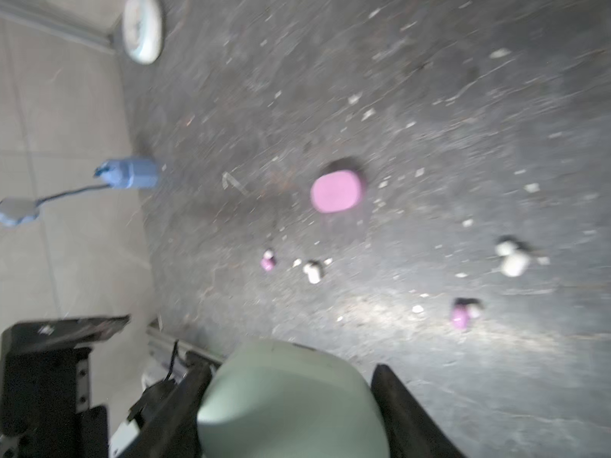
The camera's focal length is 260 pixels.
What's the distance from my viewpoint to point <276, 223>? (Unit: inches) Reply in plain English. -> The estimated depth of point <276, 223> from the camera is 14.9 in.
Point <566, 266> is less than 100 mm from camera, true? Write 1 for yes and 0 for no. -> 0
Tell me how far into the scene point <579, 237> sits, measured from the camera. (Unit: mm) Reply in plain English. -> Point <579, 237> has a depth from the camera of 207 mm.
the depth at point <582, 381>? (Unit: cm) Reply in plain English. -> Relative to the camera, point <582, 381> sits at a depth of 21.8 cm.
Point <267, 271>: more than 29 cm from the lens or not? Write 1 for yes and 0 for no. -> 1
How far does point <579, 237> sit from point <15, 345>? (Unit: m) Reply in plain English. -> Point <579, 237> lies at a distance from point <15, 345> of about 0.420 m.
